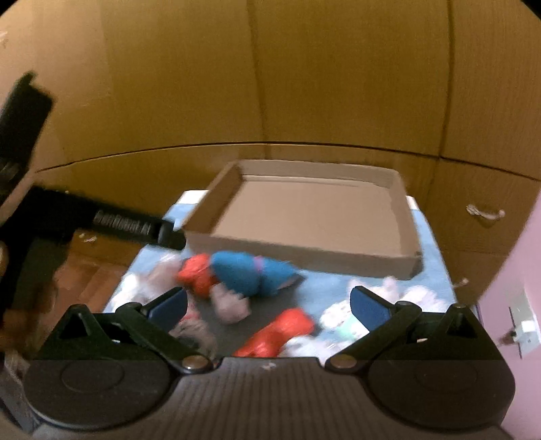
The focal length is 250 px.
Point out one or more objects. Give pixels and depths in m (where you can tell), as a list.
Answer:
- shallow cardboard tray (298, 246): 0.298 m
- blue patterned cloth (436, 270): 0.300 m
- pink wall (507, 270)
- white socket (523, 330)
- blue plush (243, 270): 0.276 m

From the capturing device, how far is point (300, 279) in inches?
12.40

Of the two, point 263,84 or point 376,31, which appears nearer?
point 376,31

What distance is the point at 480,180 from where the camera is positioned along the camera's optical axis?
0.383m

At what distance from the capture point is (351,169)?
44.9cm

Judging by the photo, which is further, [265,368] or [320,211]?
[320,211]

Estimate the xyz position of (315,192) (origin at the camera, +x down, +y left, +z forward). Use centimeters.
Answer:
(-8.1, -7.9, 46.0)

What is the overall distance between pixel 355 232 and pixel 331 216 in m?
0.053

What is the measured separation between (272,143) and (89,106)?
45.9cm

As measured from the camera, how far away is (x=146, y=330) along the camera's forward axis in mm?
72

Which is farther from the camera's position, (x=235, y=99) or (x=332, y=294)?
(x=235, y=99)

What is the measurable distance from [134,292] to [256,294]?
6.56 inches

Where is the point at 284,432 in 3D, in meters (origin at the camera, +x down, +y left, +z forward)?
(0.038, -0.002, 0.037)

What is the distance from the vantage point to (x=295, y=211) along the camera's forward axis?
0.423 meters

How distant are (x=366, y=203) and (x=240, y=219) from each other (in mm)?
221

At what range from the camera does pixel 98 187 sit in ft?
1.945

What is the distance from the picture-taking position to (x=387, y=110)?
14.61 inches

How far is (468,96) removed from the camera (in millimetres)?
296
